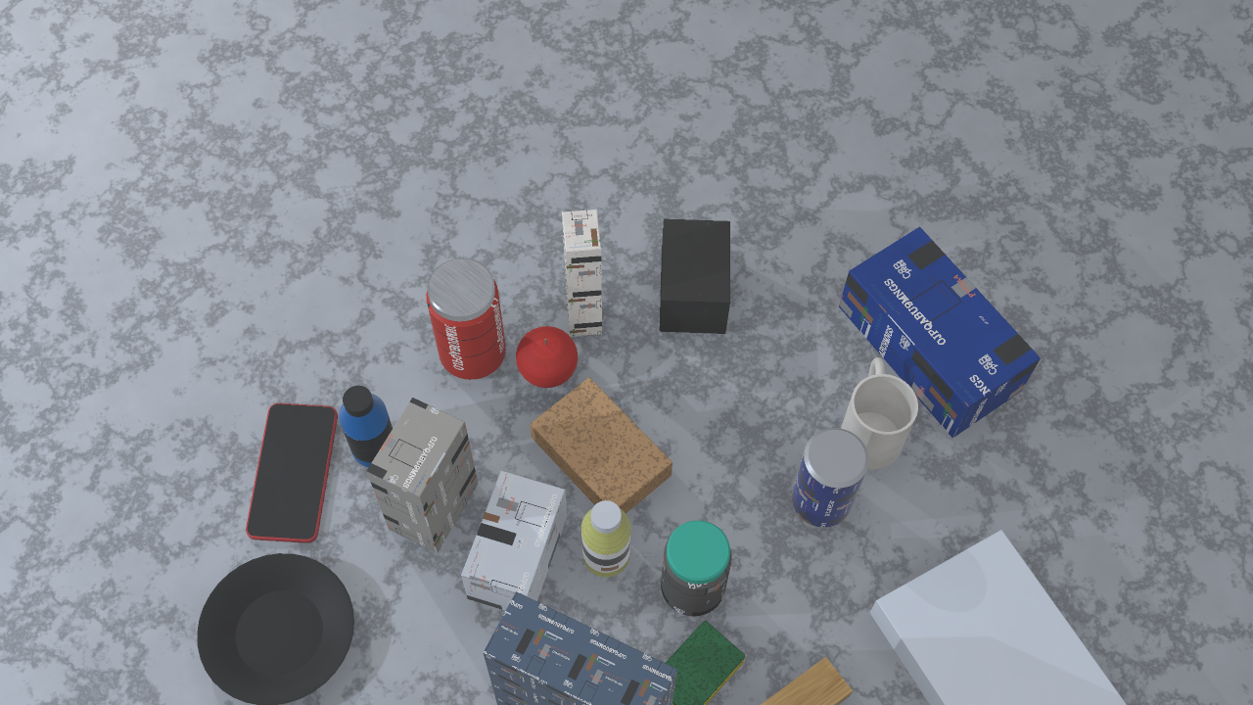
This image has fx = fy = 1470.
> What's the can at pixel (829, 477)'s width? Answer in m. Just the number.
0.06
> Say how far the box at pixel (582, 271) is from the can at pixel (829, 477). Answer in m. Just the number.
0.34
